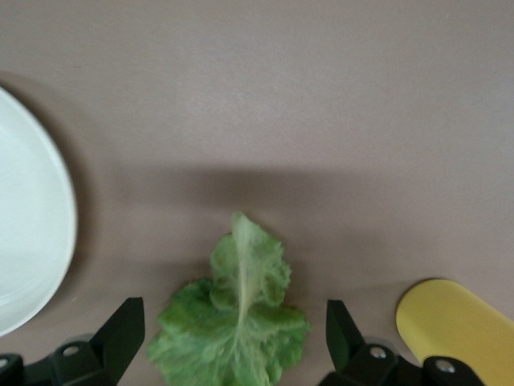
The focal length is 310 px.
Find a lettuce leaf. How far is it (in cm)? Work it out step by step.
Position in the image: (227, 334)
Edge pixels: (188, 285), (294, 364)
Apparent size = sqrt((294 - 188)**2 + (364 - 285)**2) = 132 px
Real size ~ 10.9 cm
Distance = focal length * real size / apparent size = 310 * 10.9 / 132 = 25.6 cm
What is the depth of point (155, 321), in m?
0.25
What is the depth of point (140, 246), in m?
0.24
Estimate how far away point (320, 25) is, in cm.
21.3
